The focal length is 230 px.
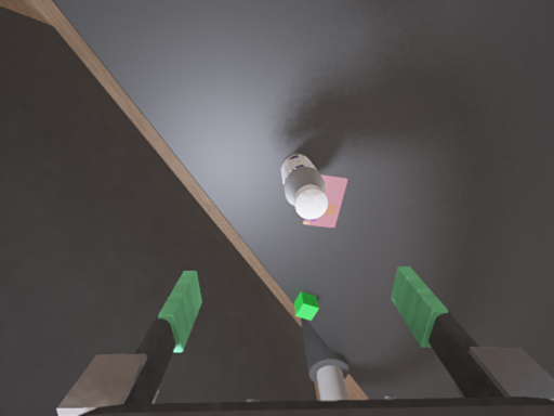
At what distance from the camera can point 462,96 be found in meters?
0.312

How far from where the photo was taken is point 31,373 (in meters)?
0.352

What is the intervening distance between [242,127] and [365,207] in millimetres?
227

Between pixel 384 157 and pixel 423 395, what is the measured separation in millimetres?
641

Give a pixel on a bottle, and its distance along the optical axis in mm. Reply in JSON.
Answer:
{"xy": [301, 179], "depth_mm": 233}

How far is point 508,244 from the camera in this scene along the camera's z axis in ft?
1.341

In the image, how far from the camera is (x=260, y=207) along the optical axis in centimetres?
36.8

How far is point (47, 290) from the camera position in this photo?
0.420 metres

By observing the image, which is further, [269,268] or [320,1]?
[269,268]

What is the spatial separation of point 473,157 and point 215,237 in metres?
0.951

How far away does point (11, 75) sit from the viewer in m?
0.576

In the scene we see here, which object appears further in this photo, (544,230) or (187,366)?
(187,366)

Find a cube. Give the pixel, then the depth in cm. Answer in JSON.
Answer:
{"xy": [305, 306], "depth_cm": 41.3}

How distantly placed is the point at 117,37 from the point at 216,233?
2.921 feet

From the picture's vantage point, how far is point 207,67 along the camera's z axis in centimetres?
29.0

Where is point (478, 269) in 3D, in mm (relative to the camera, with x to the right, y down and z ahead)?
(377, 114, 429)

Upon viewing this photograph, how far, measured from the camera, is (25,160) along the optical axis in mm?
501

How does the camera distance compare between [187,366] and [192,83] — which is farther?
[187,366]

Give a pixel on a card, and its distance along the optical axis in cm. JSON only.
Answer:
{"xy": [334, 202], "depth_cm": 36.7}

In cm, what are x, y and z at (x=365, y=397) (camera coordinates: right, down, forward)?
(67.5, 144.5, 176.0)
